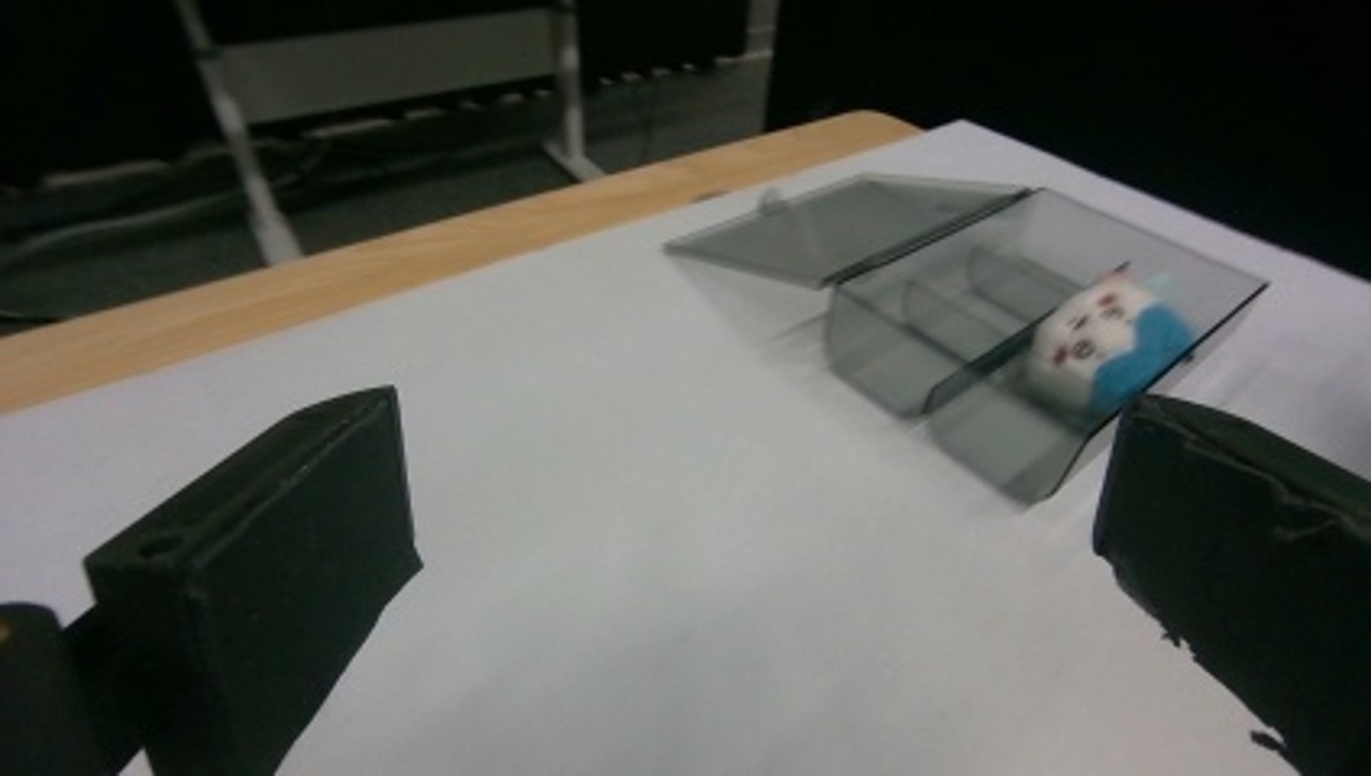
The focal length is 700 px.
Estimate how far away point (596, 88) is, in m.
2.310
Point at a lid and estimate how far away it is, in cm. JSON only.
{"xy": [816, 237], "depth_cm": 43.5}
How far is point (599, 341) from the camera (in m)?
0.352
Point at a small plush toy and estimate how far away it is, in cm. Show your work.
Location: (1110, 337)
Edge pixels: (1044, 397), (1155, 299)
Apparent size = sqrt((1155 - 1044)^2 + (397 - 299)^2) = 148 px
Real size: about 6.4 cm
Depth = focal length * real size / apparent size = 700 * 6.4 / 148 = 30.3 cm
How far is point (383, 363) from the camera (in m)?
0.331
